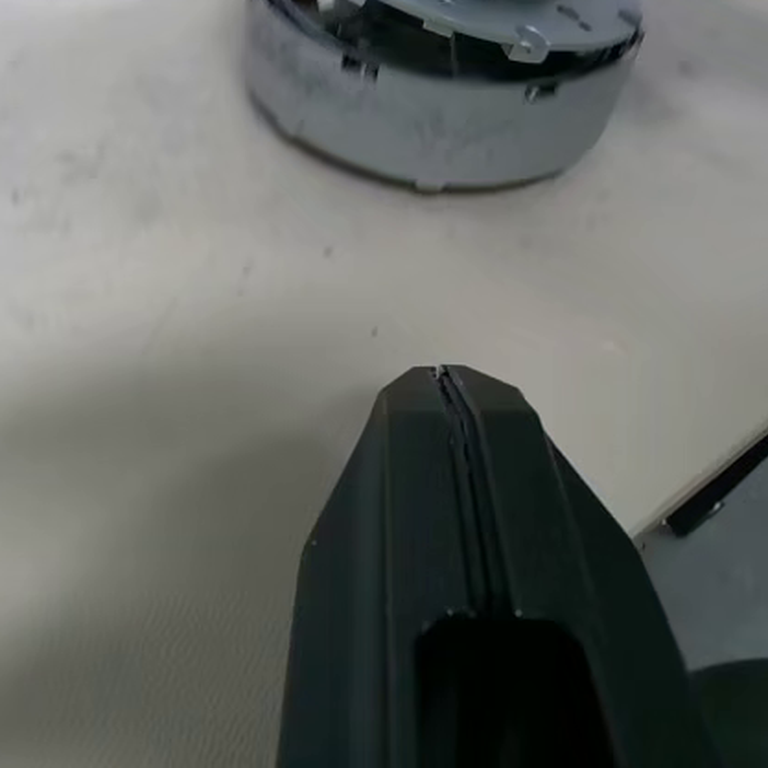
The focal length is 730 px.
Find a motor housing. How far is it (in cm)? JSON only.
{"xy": [431, 89], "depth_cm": 13.5}
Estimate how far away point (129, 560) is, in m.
0.093
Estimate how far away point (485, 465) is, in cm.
6.8
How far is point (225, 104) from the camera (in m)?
0.163
